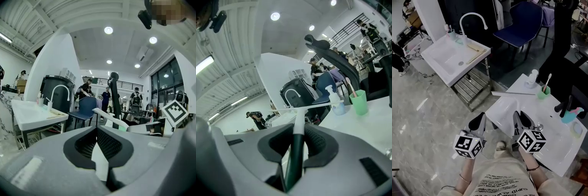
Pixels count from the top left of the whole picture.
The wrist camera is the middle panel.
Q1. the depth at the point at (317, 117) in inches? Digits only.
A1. 43.7

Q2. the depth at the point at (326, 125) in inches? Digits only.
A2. 10.0

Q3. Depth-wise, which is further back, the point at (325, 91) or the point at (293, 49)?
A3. point at (293, 49)

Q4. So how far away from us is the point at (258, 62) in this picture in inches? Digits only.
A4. 56.0

